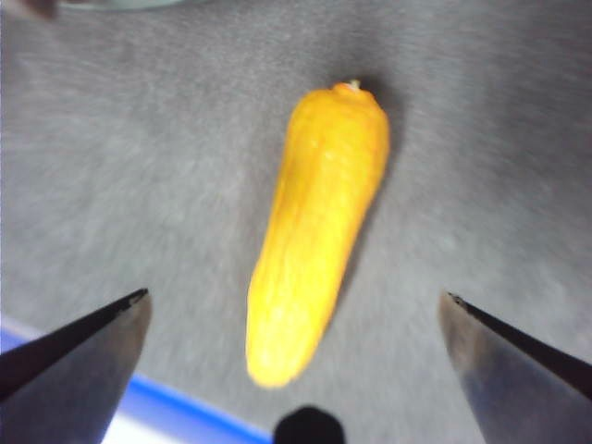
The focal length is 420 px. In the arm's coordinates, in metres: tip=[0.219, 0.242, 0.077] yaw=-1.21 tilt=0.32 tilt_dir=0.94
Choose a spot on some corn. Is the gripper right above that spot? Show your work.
Corn: at (314, 232)
Where the gripper would land: (318, 274)
Offset right in the picture ~ -0.001 m
Offset up in the picture ~ 0.017 m
Picture right, in the arm's axes = (cos(yaw), sin(yaw)) = (cos(-1.21), sin(-1.21)) = (0.353, -0.936)
Picture up, in the arm's axes = (-sin(yaw), cos(yaw)) = (0.936, 0.353)
Move = offset right * picture right + offset up * picture up = -0.001 * (0.353, -0.936) + 0.017 * (0.936, 0.353) = (0.016, 0.007) m
New position = tip + move = (0.219, 0.242) + (0.016, 0.007) = (0.235, 0.249) m
Distance to move = sqrt(0.016**2 + 0.007**2) = 0.017 m
Lined up (within 0.02 m)? 0.017 < 0.02, so yes
